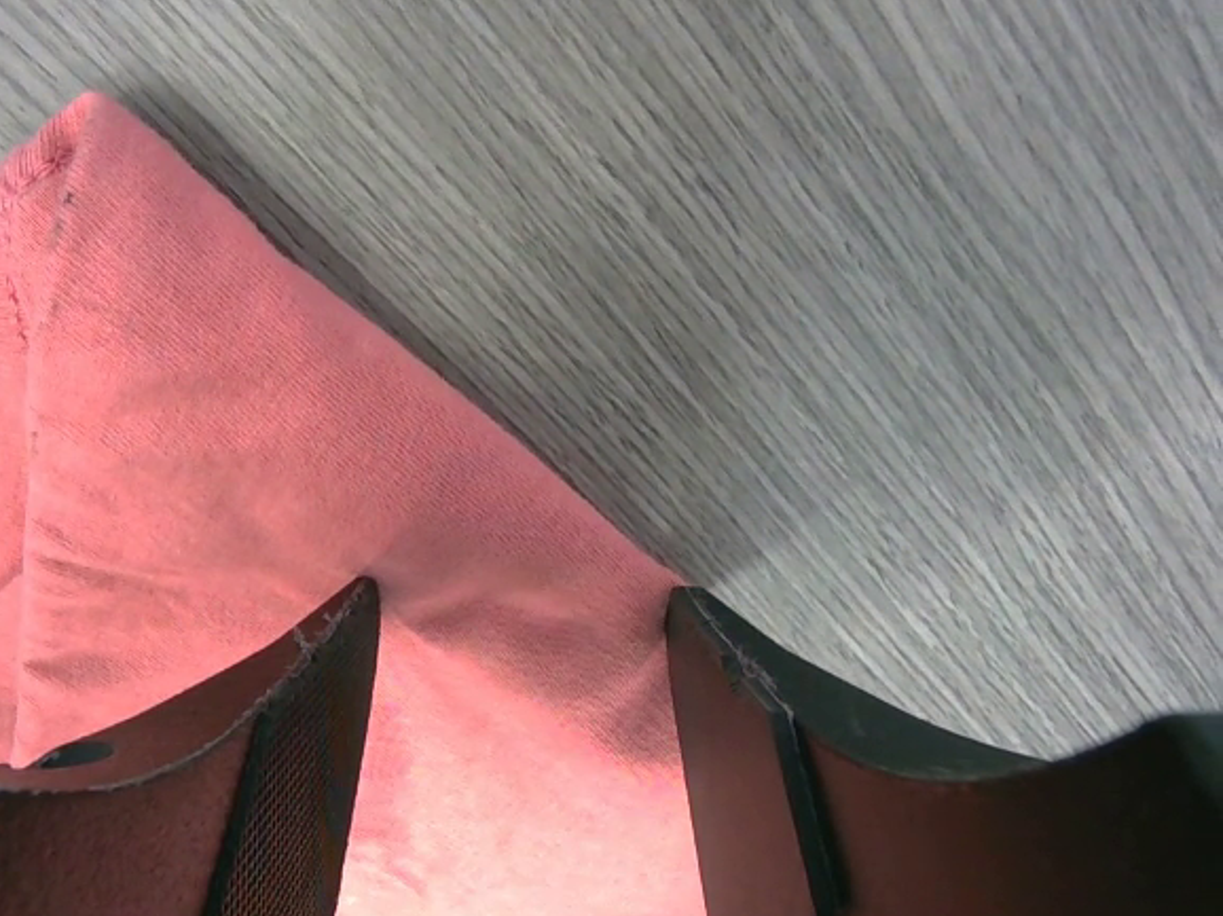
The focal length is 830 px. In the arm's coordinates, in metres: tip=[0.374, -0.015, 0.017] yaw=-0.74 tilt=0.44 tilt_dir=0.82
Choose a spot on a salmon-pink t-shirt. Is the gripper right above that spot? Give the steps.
Salmon-pink t-shirt: pixel (185, 479)
Going straight down, the gripper lands at: (529, 598)
Offset right in the image: about -0.058 m
Offset up in the image: about 0.025 m
Image right, in the arm's axes = (cos(yaw), sin(yaw)) = (cos(-0.74), sin(-0.74)) = (0.738, -0.674)
Image up, in the arm's axes = (-sin(yaw), cos(yaw)) = (0.674, 0.738)
Move = offset right * image right + offset up * image up = -0.058 * (0.738, -0.674) + 0.025 * (0.674, 0.738) = (-0.026, 0.058) m
New position = tip + move = (0.374, -0.015) + (-0.026, 0.058) = (0.348, 0.043) m
Length of the move = sqrt((-0.026)^2 + 0.058^2) = 0.064 m
Lined up (within 0.02 m)? 0.064 >= 0.02, so no
